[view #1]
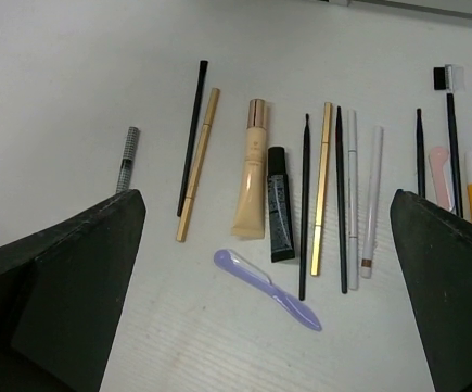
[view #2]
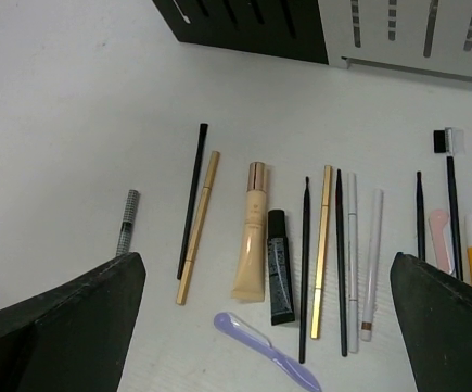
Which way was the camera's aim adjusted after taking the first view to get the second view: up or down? Up.
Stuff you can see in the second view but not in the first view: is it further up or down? Up.
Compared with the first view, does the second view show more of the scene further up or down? Up.
